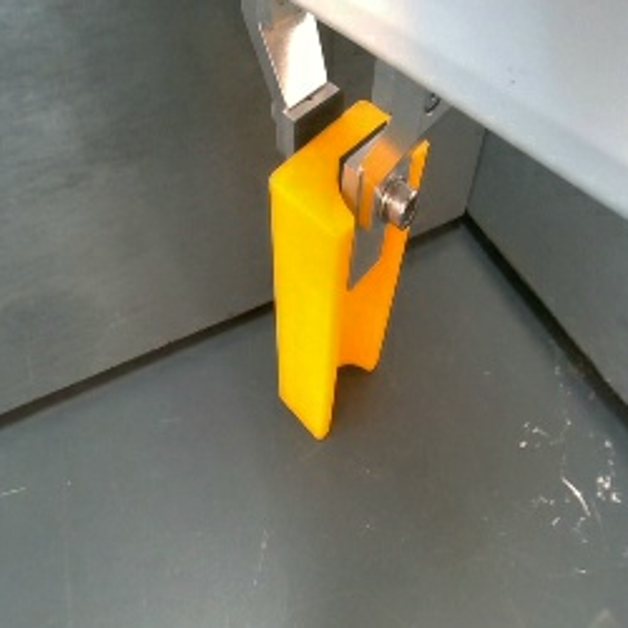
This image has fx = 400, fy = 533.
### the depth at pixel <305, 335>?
About 15.2 cm

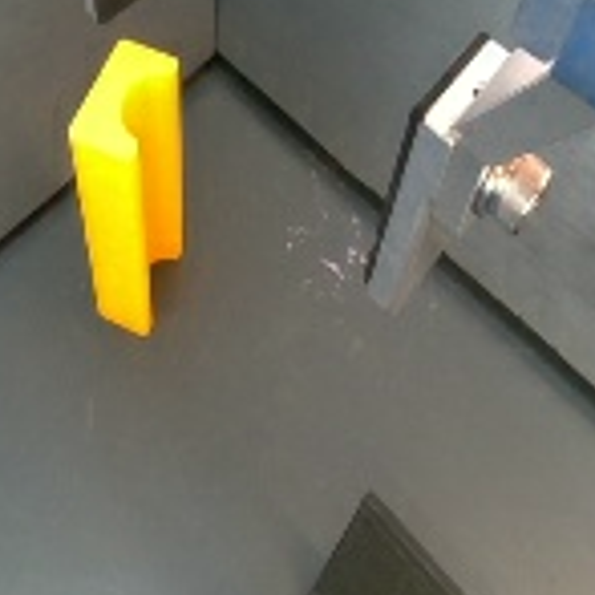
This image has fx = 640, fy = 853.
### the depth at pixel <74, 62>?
About 34.0 cm

